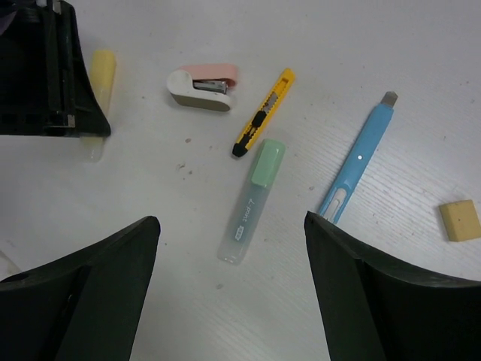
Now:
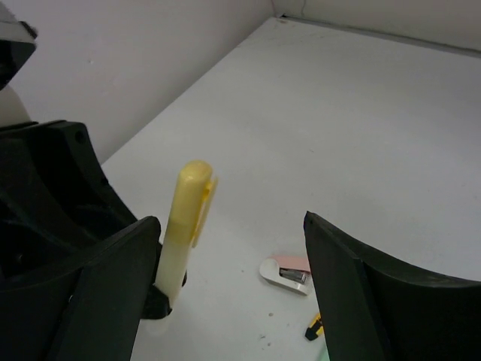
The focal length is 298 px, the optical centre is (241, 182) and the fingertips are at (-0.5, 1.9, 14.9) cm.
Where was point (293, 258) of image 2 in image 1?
[209, 66]
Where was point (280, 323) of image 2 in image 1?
[201, 147]
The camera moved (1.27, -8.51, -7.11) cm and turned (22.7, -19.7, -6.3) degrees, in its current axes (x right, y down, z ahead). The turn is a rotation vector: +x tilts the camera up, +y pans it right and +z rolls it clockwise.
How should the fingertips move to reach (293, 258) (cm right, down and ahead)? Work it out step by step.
Same point in image 1: (209, 66)
Lens distortion: small
Corrected for the turn = (209, 66) rotated by (-22.7, 19.7, 6.3) degrees = (319, 192)
Disparity in y = 192 - 258 = -66 px
Pixels from centre = 192 - 182 = 10 px
Depth = (focal length * move down - pixels from centre * move ahead) / disparity = (298 * (-8.51) - 10 * (-7.11)) / (-66) = (-2535.98 - (-71.1)) / (-66) = -2464.88 / (-66) = 37.3 cm
Right of the camera = (x - centre x) * depth / focal length = (293 - 241) * 37.3 / 298 = 6.5 cm
Down from the camera = (y - centre y) * depth / focal length = (258 - 182) * 37.3 / 298 = 9.5 cm
From the fingertips = (right, down, depth) - fingertips = (6.5, 9.5, 37.3) - (-0.5, 1.9, 14.9) = (7.0, 7.6, 22.4) cm
Between the fingers? no
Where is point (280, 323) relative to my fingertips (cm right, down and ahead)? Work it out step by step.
Same point in image 1: (201, 147)
Lens distortion: small
Corrected for the turn = (201, 147) rotated by (-22.7, 19.7, 6.3) degrees = (304, 270)
Disparity in y = 270 - 323 = -53 px
Pixels from centre = 270 - 182 = 88 px
Depth = (focal length * move down - pixels from centre * move ahead) / disparity = (298 * (-8.51) - 88 * (-7.11)) / (-53) = (-2535.98 - (-625.68)) / (-53) = -1910.3 / (-53) = 36.0 cm
Right of the camera = (x - centre x) * depth / focal length = (280 - 241) * 36.0 / 298 = 4.7 cm
Down from the camera = (y - centre y) * depth / focal length = (323 - 182) * 36.0 / 298 = 17.0 cm
From the fingertips = (right, down, depth) - fingertips = (4.7, 17.0, 36.0) - (-0.5, 1.9, 14.9) = (5.2, 15.1, 21.1) cm
Between the fingers? no
